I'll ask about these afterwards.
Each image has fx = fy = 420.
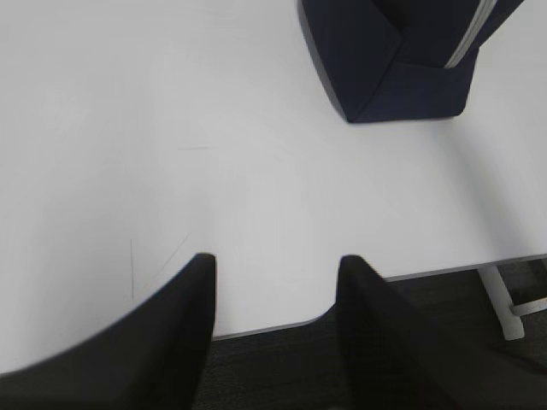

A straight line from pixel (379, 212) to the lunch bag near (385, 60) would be 0.140 m long.
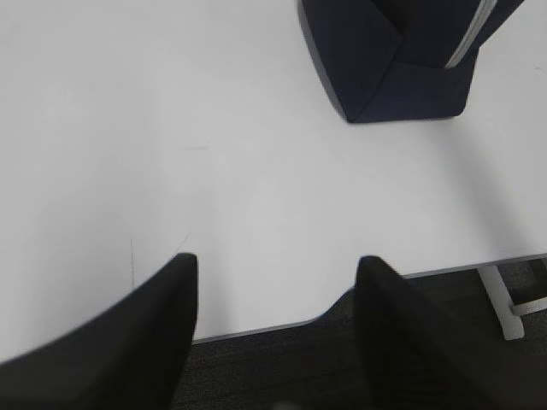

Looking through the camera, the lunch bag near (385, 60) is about 0.384 m away.
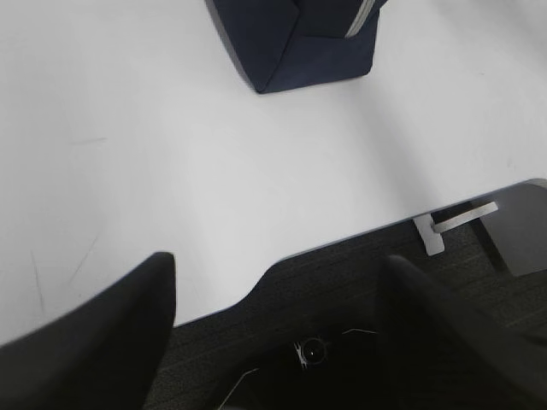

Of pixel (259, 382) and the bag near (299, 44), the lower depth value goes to the bag near (299, 44).
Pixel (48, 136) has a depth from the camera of 0.378 m.
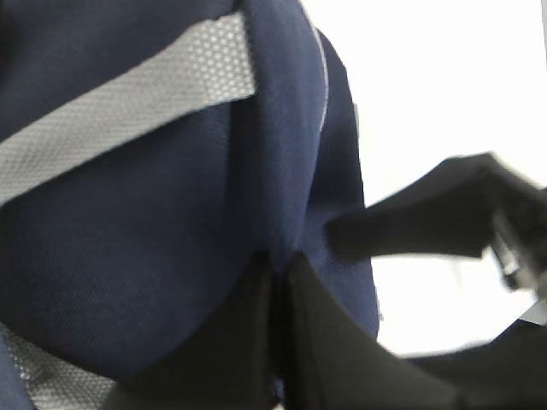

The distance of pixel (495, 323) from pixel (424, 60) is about 0.395 m.
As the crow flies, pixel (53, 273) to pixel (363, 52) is 0.413 m.
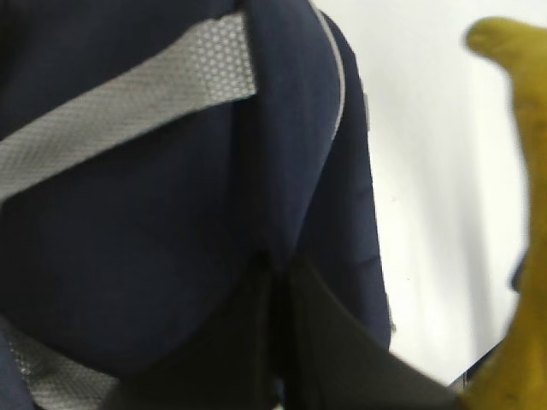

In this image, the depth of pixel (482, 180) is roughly 0.582 m.
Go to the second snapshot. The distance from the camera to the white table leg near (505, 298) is 1.139 m.
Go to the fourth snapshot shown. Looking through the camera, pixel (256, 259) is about 0.112 m away.
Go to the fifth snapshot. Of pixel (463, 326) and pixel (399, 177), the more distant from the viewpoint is pixel (463, 326).
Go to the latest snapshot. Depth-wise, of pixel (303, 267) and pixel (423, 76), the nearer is pixel (303, 267).
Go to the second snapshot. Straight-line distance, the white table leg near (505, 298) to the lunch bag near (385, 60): 1.004 m.
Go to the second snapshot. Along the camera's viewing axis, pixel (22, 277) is 0.334 m out.
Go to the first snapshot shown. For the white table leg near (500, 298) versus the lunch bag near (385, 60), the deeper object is the white table leg.
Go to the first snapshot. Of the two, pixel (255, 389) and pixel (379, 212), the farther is pixel (255, 389).
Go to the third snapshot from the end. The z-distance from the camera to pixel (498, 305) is 1.227 m.
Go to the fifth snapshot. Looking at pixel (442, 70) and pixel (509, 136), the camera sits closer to pixel (442, 70).
